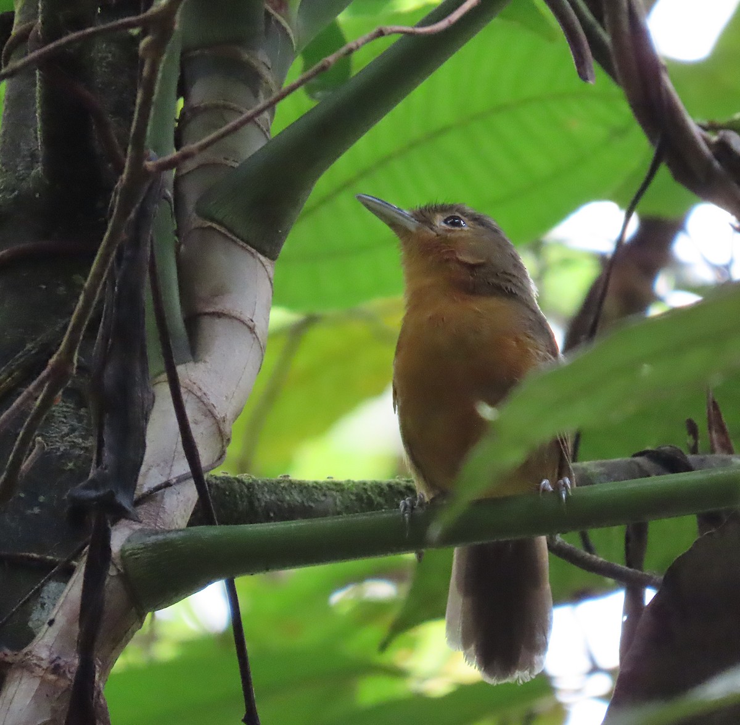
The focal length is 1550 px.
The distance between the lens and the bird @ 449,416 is 0.392 metres.
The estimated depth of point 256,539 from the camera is 0.270 metres.
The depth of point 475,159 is 0.443 metres.
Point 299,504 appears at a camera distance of 0.334 metres.
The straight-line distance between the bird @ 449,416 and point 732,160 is 0.094 metres.
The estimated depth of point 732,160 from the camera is 0.361 metres.
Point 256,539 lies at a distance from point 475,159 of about 0.201 metres.
